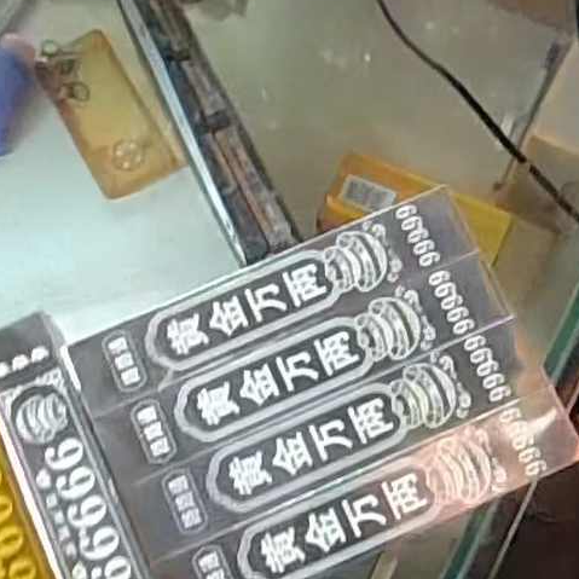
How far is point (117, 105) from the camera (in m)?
0.767
